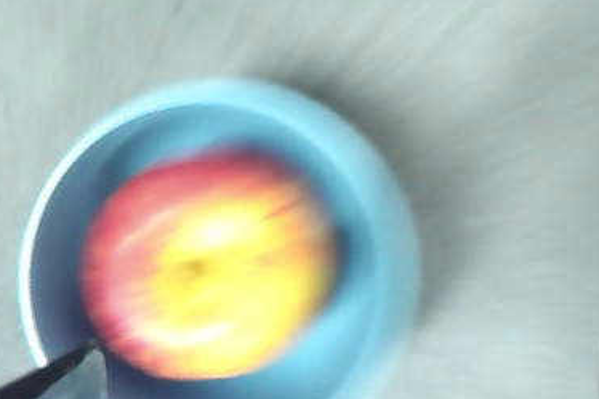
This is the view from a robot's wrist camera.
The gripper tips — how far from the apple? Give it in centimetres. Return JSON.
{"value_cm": 9.7}
